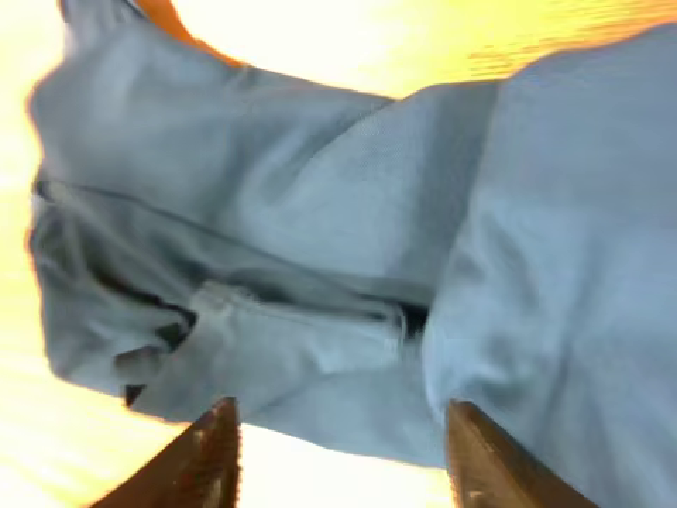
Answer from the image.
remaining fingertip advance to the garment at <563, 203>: 7.8 cm
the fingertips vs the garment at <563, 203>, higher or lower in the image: lower
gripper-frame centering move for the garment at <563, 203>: right 7.2 cm; up 2.1 cm
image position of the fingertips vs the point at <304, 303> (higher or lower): lower
